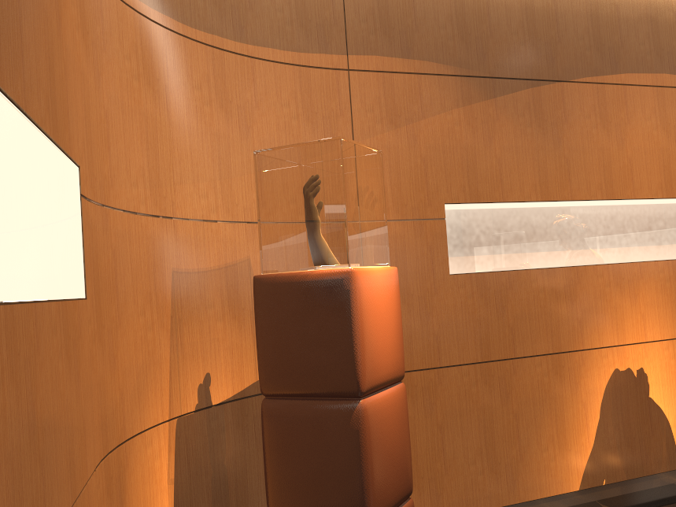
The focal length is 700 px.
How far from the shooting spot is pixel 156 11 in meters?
2.98

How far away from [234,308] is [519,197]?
1893 mm

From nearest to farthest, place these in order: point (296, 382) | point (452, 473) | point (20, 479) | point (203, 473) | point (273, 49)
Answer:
1. point (20, 479)
2. point (296, 382)
3. point (203, 473)
4. point (273, 49)
5. point (452, 473)

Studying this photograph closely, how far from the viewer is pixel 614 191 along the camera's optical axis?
443 cm

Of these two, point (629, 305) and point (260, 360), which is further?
point (629, 305)

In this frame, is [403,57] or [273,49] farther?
[403,57]

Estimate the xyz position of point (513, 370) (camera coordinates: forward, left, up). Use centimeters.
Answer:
(407, -102, -68)

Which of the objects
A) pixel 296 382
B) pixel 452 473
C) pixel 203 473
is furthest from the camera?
pixel 452 473

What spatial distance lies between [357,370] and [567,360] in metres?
2.11

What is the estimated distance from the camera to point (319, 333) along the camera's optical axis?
2632 millimetres

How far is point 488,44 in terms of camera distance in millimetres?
4153

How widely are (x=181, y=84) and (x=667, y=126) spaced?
3.27 m

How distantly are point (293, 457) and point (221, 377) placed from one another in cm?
65

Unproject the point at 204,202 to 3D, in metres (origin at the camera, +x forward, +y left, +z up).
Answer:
(3.17, 0.61, 0.23)

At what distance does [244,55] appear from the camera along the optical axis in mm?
3465

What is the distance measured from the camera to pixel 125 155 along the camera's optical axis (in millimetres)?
2656

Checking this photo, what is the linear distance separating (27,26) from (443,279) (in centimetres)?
278

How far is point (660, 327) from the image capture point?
4.50 m

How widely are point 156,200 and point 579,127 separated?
2.77 m

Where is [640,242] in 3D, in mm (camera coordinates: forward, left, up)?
(4492, -1944, 73)

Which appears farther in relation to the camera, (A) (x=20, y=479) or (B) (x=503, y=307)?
(B) (x=503, y=307)

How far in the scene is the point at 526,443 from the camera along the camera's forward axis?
13.4 ft

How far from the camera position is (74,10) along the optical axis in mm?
2210
